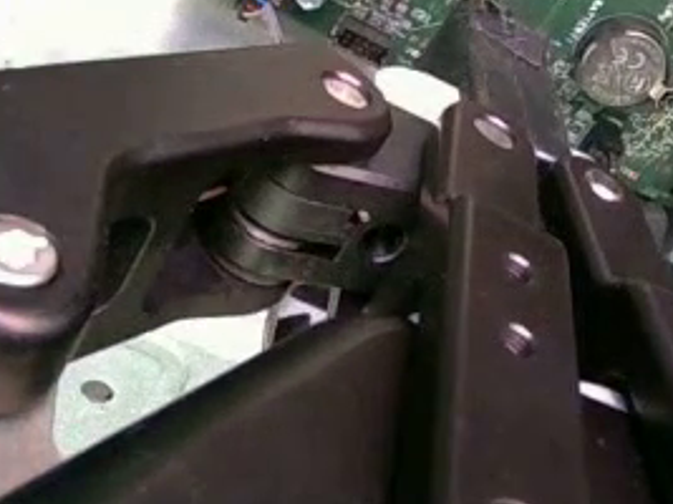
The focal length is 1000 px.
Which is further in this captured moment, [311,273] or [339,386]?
[311,273]

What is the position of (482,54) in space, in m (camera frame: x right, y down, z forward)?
(0.022, -0.030, 0.149)

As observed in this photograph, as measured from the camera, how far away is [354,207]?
0.373 feet

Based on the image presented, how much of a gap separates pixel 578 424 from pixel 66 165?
47mm

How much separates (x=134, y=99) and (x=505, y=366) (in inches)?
1.70

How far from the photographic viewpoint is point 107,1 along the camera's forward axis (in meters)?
0.247

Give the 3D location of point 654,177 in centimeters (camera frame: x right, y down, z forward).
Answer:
(8.0, -1.9, 24.7)

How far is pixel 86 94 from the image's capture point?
9.3cm

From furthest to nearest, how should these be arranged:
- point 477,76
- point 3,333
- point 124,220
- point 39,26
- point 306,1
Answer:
point 39,26
point 306,1
point 477,76
point 124,220
point 3,333

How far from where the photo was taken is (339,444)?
77mm

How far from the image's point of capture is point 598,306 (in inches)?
4.26

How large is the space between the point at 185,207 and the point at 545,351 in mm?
40

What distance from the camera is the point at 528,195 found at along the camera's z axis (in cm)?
11.5

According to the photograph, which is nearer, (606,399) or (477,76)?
(606,399)

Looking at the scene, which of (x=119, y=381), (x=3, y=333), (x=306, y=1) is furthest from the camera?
(x=306, y=1)

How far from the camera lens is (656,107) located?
0.764 feet

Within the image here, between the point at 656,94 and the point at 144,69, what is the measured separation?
6.11 inches

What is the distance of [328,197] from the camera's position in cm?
11.2

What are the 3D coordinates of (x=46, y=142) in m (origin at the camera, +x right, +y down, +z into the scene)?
(-0.024, -0.009, 0.085)

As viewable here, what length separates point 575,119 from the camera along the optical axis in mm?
238

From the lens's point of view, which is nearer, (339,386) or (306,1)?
(339,386)

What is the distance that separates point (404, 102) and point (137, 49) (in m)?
0.138

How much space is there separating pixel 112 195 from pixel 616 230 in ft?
0.206
